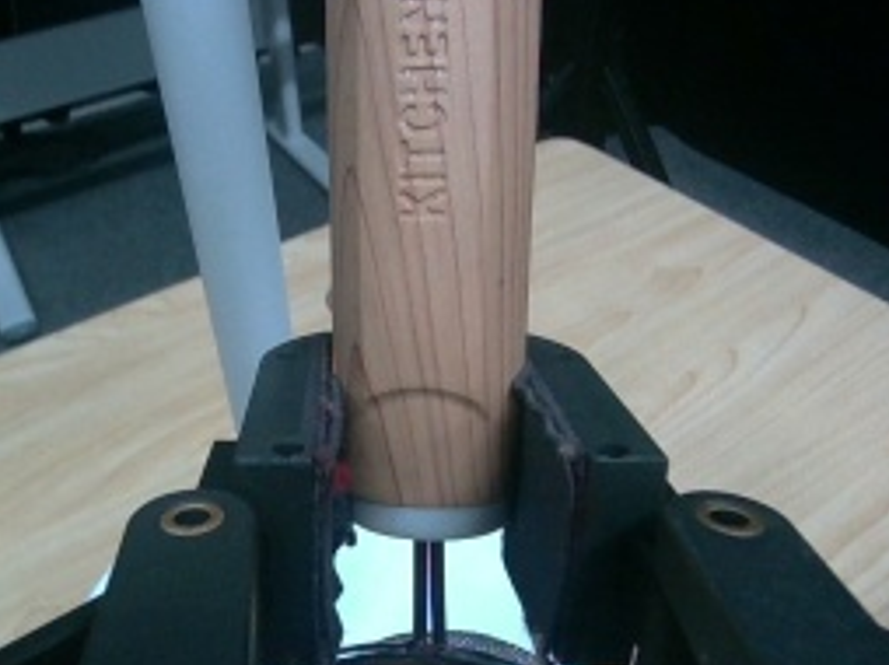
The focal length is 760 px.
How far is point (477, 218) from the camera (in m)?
0.09
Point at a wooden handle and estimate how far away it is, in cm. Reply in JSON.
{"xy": [432, 26], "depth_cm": 8.1}
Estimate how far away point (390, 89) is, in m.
0.08
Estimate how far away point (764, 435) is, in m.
0.39
